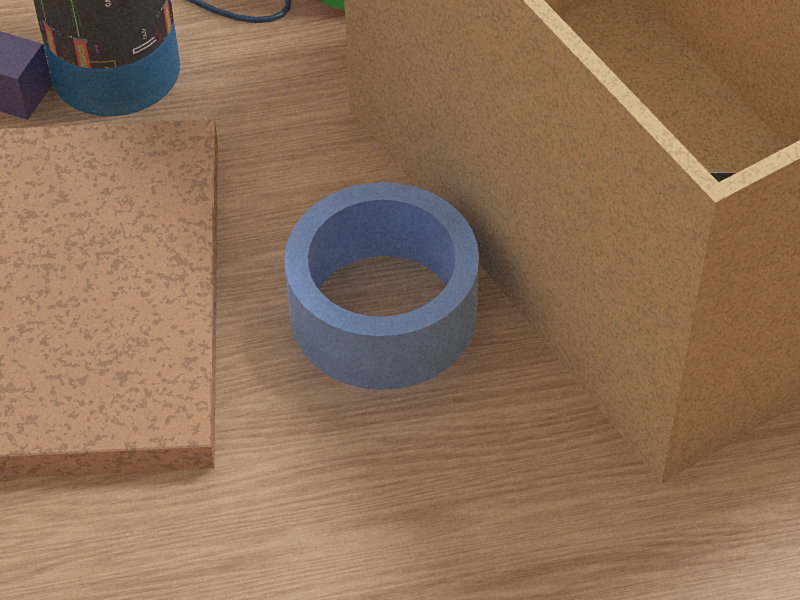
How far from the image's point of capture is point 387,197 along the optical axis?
3.277 ft

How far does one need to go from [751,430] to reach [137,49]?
15.66 inches

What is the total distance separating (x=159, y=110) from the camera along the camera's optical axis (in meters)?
1.102

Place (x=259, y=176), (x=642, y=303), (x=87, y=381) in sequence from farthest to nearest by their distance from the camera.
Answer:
(x=259, y=176) > (x=87, y=381) > (x=642, y=303)

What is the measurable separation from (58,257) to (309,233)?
138mm

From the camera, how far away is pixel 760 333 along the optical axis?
888 millimetres

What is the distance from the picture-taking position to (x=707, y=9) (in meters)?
1.086

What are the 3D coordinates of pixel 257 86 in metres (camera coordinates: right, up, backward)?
(-0.083, 0.125, -1.112)

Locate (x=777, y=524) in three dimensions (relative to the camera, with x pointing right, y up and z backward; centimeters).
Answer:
(18.5, -11.0, -93.4)

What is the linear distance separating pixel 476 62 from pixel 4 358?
28.5 cm

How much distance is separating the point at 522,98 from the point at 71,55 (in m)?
0.301

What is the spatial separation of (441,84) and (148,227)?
180 millimetres

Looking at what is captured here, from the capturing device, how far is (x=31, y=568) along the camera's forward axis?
3.033ft

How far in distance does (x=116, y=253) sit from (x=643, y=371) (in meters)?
0.293

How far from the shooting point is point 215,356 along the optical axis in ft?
3.264

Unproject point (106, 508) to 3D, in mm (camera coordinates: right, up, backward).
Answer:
(-146, -103, -944)

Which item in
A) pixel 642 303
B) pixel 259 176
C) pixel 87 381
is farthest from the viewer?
pixel 259 176

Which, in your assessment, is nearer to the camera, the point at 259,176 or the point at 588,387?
the point at 588,387

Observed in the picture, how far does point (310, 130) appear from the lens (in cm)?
109.2

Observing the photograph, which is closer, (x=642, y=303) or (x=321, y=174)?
(x=642, y=303)

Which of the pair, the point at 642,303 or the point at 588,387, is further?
the point at 588,387

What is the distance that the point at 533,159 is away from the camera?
0.909m

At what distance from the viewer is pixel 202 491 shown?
3.114ft
